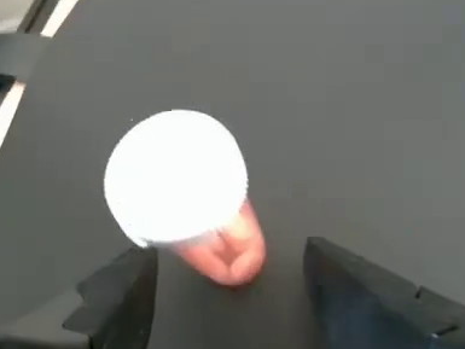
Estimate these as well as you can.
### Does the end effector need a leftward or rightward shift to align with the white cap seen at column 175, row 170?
My answer: left.

